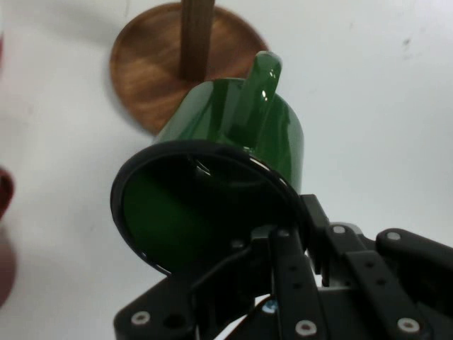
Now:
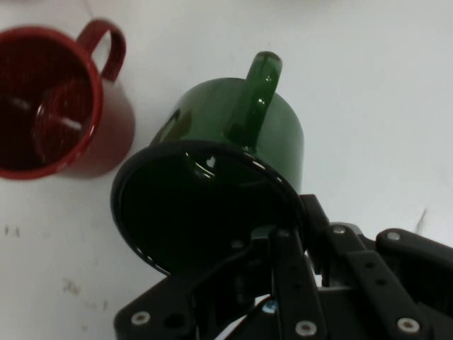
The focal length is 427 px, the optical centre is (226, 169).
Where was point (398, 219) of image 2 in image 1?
out of view
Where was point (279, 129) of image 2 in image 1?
moved
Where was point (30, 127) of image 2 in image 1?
out of view
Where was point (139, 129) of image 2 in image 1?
[20, 271]
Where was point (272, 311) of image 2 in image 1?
on the gripper
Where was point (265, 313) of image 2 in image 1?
on the gripper
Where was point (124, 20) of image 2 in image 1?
[16, 155]
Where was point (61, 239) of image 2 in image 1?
out of view
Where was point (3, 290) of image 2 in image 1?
out of view
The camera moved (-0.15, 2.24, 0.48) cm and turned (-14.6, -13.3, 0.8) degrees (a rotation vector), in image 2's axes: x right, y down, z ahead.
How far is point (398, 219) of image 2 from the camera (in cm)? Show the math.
In image 1: out of view, so can't triangulate
Estimated depth ≈ 32.2 cm
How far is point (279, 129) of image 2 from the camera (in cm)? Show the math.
In image 1: it moved, so can't triangulate
Estimated depth ≈ 19.5 cm
